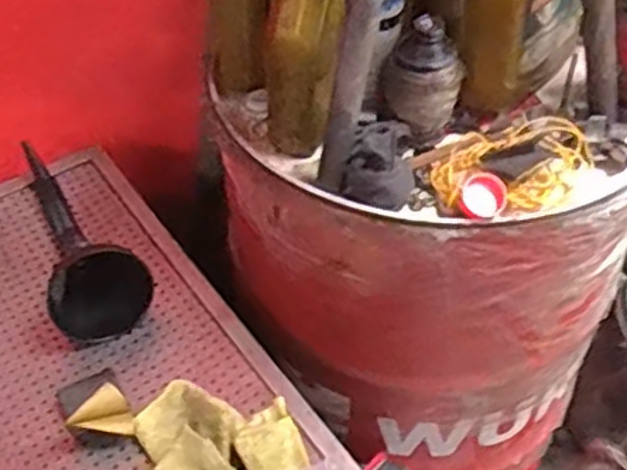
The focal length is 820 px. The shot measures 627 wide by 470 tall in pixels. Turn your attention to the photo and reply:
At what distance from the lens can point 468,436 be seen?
3.758 feet

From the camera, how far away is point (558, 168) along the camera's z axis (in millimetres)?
880

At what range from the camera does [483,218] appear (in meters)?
0.835

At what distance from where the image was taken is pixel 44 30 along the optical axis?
3.772ft

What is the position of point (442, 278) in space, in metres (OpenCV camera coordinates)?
(0.139, 0.048, 0.885)

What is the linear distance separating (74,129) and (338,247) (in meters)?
0.539

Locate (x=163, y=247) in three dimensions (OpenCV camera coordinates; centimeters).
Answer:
(-20.9, 1.8, 114.0)

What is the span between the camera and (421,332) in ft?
3.158

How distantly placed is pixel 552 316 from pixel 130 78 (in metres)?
0.689

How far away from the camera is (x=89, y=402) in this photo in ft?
2.946

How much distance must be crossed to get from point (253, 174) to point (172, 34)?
36.7cm

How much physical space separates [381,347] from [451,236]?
0.718 feet

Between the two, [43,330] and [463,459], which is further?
[463,459]

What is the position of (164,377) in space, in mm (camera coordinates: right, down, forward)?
(-180, 173, 984)

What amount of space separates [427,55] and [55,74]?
0.594m

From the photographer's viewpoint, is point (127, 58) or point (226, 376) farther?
point (127, 58)

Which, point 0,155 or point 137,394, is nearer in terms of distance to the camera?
point 137,394

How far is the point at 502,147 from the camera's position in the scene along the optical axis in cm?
87.1

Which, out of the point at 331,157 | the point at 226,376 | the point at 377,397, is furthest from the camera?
the point at 377,397

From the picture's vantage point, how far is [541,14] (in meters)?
0.905

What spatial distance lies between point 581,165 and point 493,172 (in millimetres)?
108

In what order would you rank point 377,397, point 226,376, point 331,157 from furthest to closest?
point 377,397
point 226,376
point 331,157

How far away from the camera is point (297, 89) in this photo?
0.856 m
